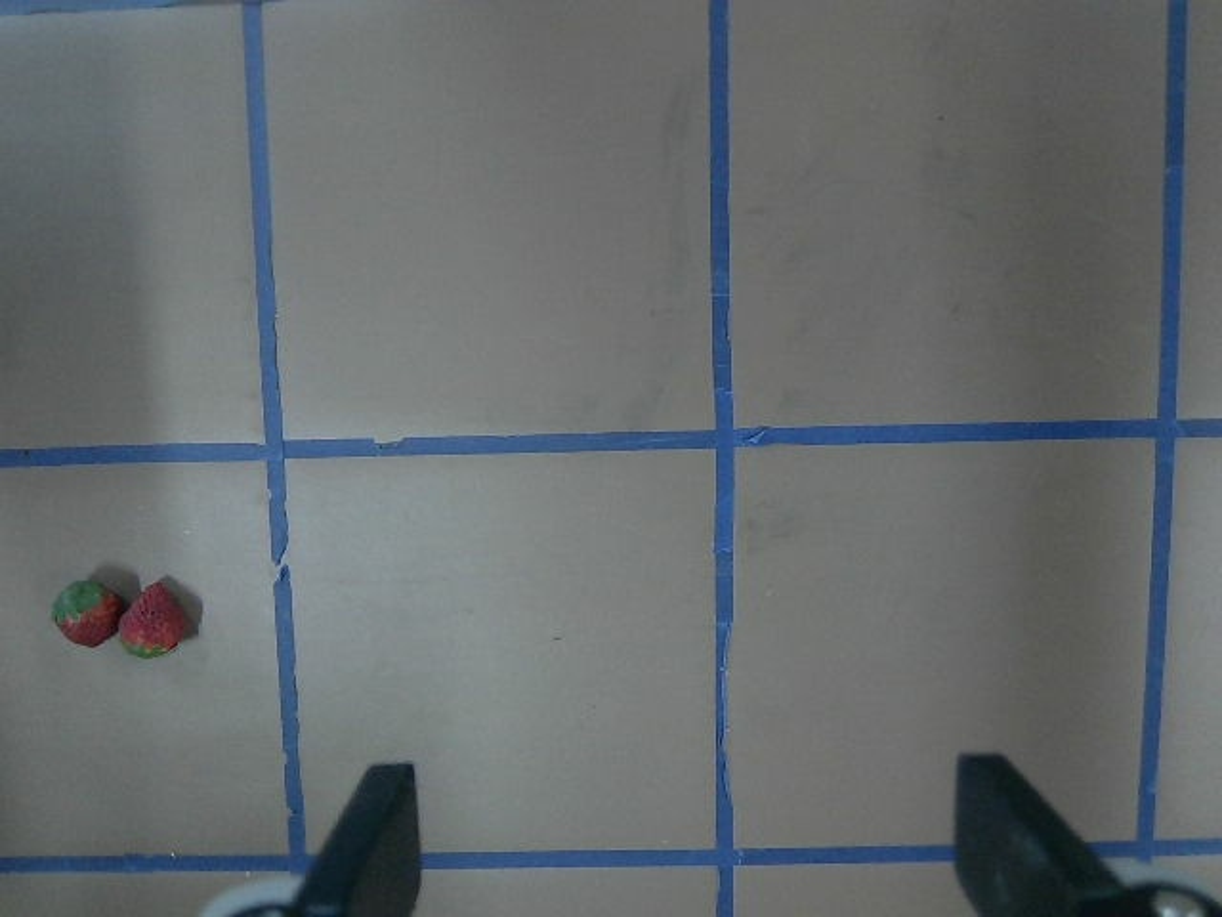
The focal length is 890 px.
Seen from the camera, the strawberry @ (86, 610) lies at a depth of 46.2 centimeters.
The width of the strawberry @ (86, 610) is 3.4 centimeters.
